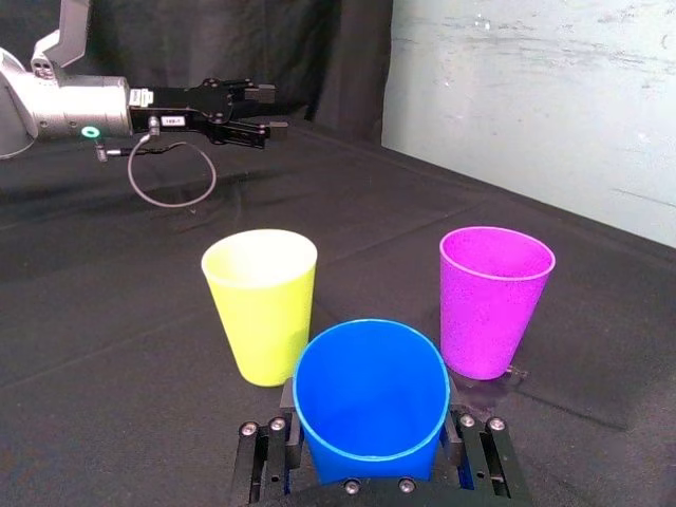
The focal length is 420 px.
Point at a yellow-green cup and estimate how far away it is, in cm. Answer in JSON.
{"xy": [260, 302], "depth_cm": 21.1}
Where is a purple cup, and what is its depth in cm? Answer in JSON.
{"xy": [494, 300], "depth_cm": 21.9}
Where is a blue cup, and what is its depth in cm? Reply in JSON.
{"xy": [371, 397], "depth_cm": 18.6}
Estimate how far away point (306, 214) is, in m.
0.474
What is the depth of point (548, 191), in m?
0.766
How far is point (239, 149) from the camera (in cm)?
69.7
